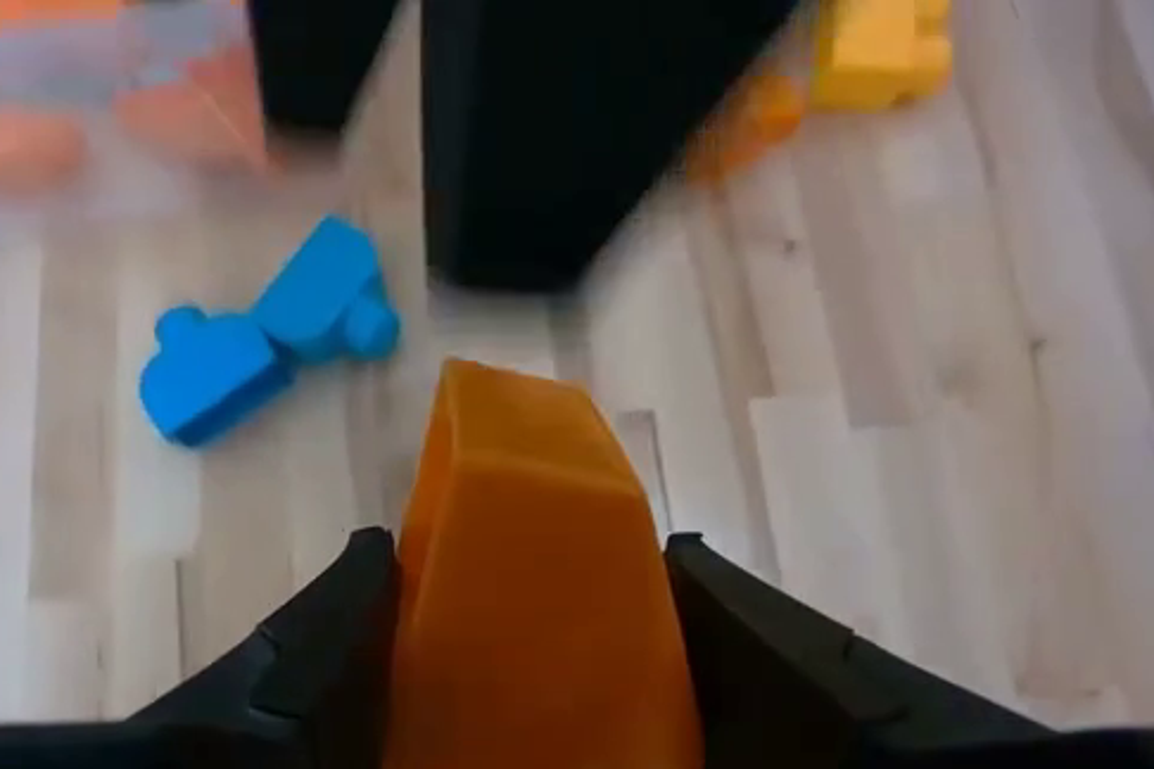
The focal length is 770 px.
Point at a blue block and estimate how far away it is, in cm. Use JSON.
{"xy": [324, 312], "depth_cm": 35.5}
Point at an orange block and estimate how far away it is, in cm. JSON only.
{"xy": [544, 725], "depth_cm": 8.1}
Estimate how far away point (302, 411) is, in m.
0.377
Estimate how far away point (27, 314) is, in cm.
40.2
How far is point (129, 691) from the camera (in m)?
0.352
